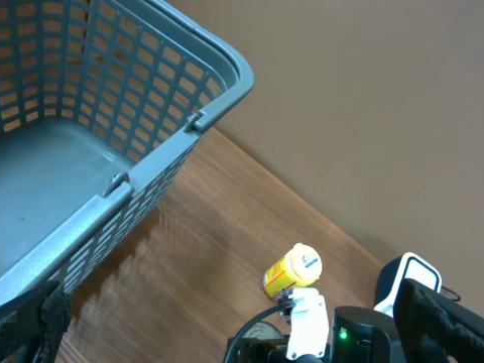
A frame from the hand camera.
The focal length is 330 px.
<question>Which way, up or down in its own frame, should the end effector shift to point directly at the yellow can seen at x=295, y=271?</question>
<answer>down</answer>
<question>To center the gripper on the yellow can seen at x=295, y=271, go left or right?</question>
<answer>right</answer>
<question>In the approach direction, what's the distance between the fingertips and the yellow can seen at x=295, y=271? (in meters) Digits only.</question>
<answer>0.295</answer>
